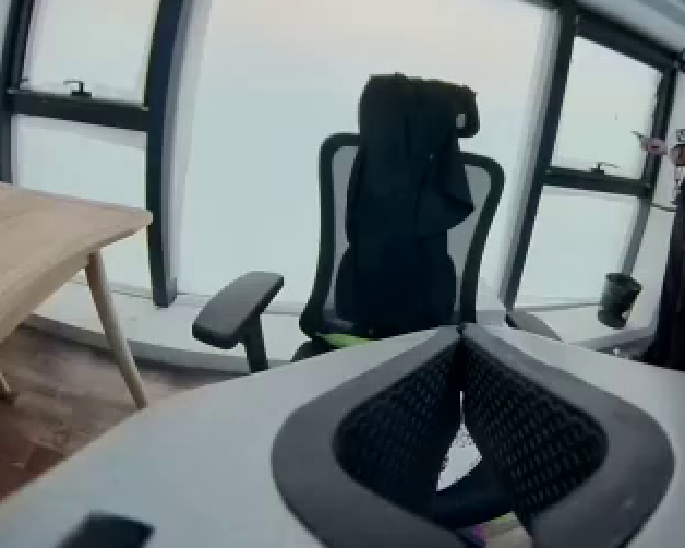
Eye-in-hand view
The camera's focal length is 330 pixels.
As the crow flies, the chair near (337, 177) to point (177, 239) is 0.97 meters.
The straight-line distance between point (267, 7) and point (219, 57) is 0.28 meters.
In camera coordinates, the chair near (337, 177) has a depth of 0.87 meters.
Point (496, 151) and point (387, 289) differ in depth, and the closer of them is point (387, 289).
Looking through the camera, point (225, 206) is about 1.45 meters away.
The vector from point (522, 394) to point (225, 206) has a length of 1.51 meters.
